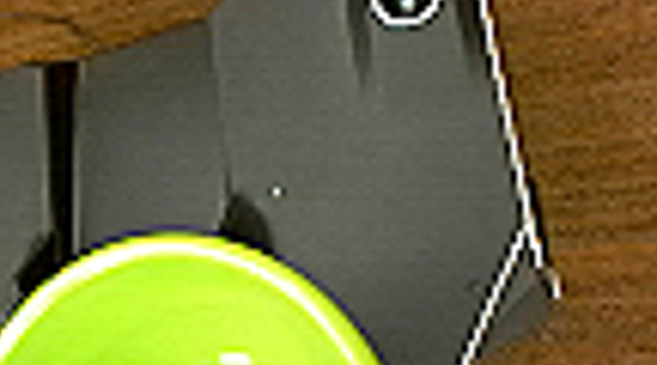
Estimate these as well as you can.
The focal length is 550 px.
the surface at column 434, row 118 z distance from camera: 42.7 cm
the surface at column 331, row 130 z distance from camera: 45.0 cm
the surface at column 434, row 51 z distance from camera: 43.3 cm
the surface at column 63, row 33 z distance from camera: 68.6 cm
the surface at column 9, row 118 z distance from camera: 55.6 cm
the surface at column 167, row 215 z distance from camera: 52.0 cm
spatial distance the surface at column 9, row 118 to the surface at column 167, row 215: 20.5 cm
